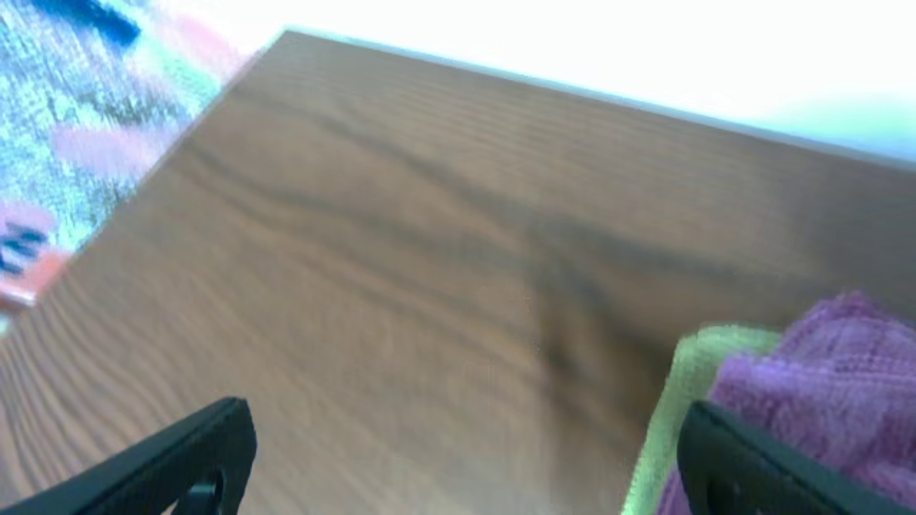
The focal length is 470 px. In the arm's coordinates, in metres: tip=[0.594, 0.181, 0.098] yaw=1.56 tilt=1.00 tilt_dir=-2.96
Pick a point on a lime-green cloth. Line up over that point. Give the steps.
Lime-green cloth: pixel (723, 341)
Going straight down, the gripper lands at: (532, 467)
Error right in the picture ≈ 0.073 m
Error up in the picture ≈ 0.037 m
Picture right, in the arm's axes = (cos(yaw), sin(yaw)) = (cos(1.56), sin(1.56)) = (0.011, 1.000)
Picture up, in the arm's axes = (-sin(yaw), cos(yaw)) = (-1.000, 0.011)
Move = error right × picture right + error up × picture up = 0.073 × (0.011, 1.000) + 0.037 × (-1.000, 0.011) = (-0.036, 0.073) m
Goal = tip + move = (0.594, 0.181) + (-0.036, 0.073) = (0.558, 0.254) m
Distance to move = √((-0.036)² + 0.073²) = 0.081 m
Lined up before moving (within 0.02 m)? 0.081 ≥ 0.02, so no
